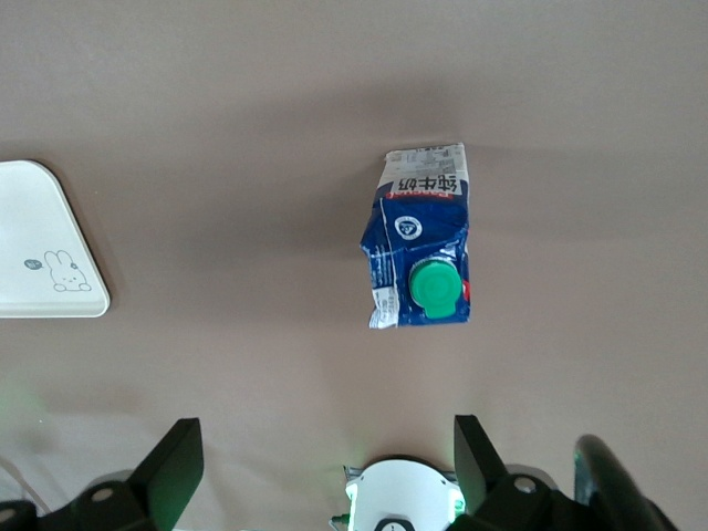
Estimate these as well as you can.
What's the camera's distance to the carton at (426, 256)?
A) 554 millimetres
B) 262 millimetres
B
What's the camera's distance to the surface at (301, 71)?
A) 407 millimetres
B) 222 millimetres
A
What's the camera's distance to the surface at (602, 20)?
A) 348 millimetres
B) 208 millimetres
A
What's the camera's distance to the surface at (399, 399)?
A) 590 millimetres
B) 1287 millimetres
A
